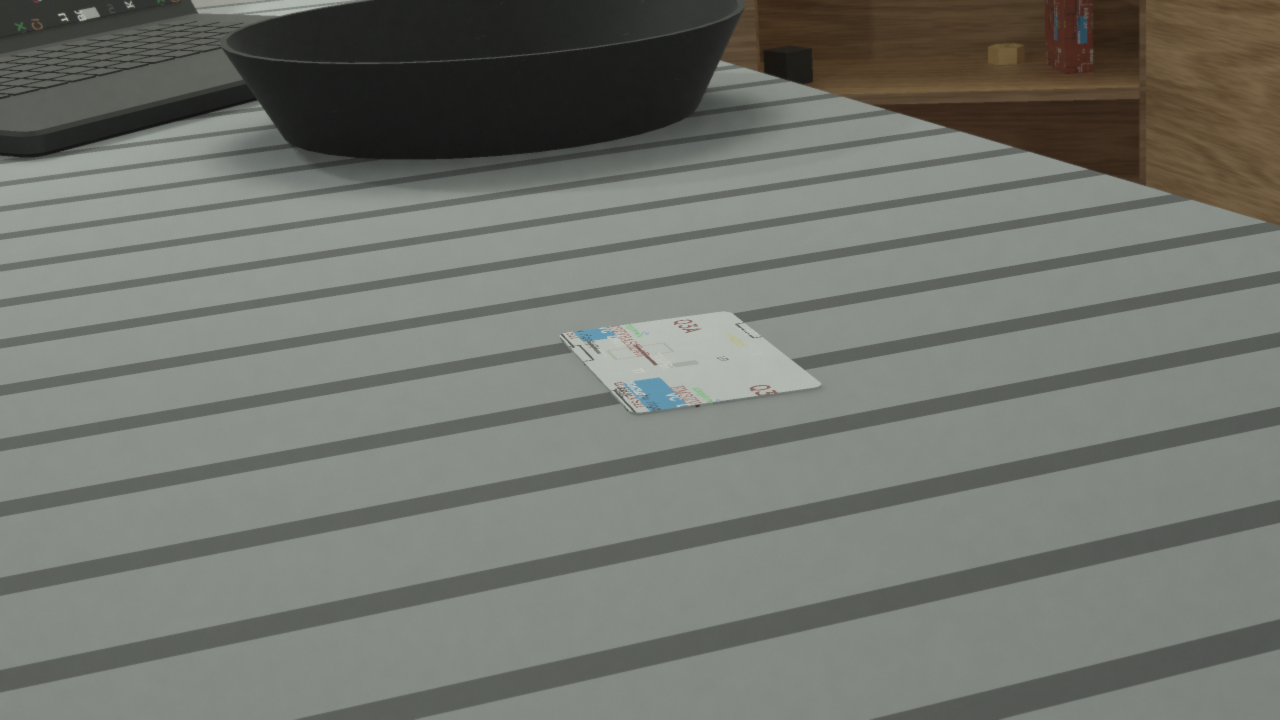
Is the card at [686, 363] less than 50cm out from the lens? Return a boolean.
false
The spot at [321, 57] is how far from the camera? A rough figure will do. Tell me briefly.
Roughly 109cm from the viewpoint.
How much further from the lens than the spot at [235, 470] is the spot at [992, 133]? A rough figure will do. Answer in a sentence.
The gap is 180cm.
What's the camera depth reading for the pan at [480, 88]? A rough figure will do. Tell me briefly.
Around 92cm.
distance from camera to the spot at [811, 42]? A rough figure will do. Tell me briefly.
Somewhere near 239cm.
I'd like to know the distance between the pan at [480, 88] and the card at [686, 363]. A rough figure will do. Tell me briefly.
Close to 32cm.
